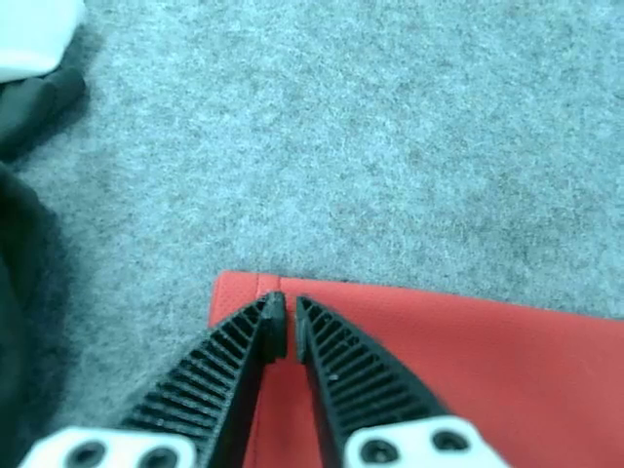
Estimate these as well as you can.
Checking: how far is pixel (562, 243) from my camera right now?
0.16 m
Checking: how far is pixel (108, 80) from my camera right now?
0.16 m
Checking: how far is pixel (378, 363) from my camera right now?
0.09 m
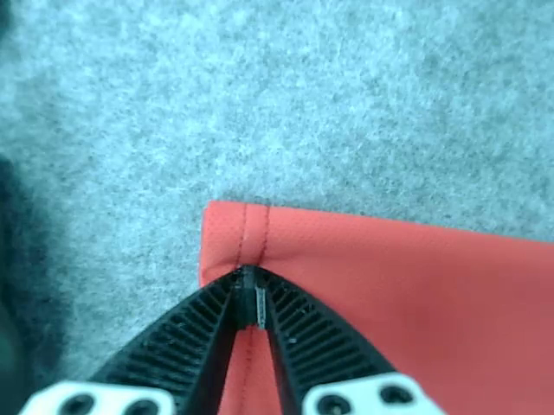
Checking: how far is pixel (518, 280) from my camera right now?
0.12 m
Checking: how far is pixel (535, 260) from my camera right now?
0.11 m
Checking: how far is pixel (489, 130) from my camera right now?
0.12 m
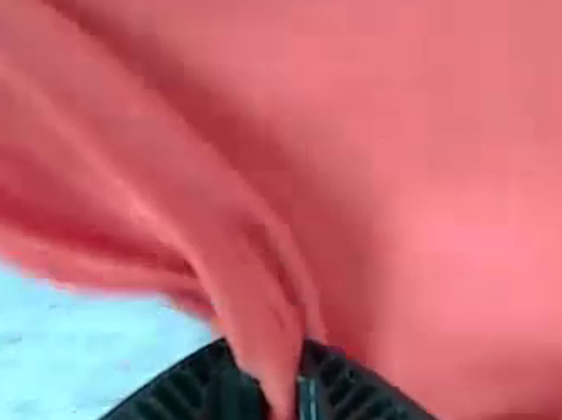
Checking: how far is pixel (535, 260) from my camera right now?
0.16 m
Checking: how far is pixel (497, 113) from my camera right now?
0.15 m
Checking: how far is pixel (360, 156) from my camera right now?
0.16 m
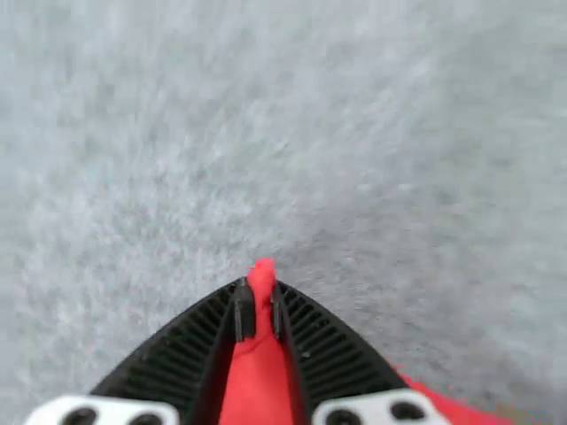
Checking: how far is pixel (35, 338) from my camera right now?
0.18 m
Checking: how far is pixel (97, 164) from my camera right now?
0.18 m
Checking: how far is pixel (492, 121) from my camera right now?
0.21 m
